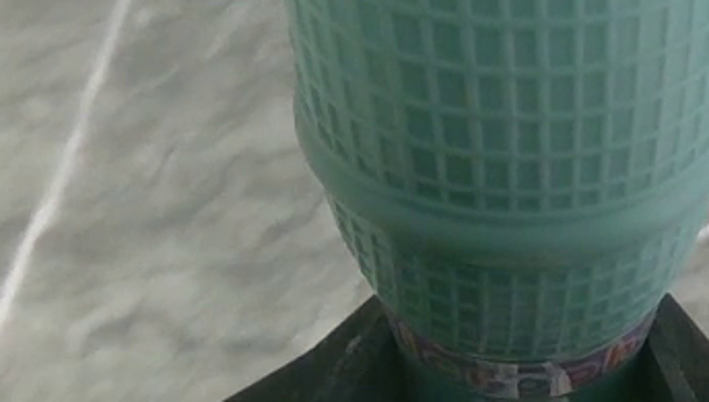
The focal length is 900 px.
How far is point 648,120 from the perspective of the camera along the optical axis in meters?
0.078

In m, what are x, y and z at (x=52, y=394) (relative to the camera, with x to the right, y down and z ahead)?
(-0.064, 0.042, 0.215)

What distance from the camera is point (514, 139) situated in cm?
7.8

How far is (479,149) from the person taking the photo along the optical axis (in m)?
0.080

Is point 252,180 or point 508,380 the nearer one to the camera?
point 508,380

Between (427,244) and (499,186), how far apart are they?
1.1 cm

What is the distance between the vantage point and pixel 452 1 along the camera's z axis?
0.236 ft

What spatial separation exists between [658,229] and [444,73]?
1.13 inches

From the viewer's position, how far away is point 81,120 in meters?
0.192

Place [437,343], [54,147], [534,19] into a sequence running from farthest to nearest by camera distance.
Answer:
[54,147] → [437,343] → [534,19]

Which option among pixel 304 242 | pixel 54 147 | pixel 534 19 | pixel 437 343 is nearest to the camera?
pixel 534 19

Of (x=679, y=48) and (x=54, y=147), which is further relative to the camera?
(x=54, y=147)

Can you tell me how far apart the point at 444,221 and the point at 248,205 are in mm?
127

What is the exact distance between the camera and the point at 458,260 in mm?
89

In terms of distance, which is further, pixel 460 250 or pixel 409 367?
pixel 409 367

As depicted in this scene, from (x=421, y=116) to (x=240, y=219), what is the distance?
134mm

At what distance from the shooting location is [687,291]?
10.34 inches

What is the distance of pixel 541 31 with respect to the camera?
71 millimetres

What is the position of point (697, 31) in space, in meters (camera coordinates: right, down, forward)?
(0.030, -0.015, 0.074)

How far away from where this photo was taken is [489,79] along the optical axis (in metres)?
0.075

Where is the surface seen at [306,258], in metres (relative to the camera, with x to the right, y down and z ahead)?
(-0.010, 0.014, 0.219)

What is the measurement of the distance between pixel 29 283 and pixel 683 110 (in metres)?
0.158
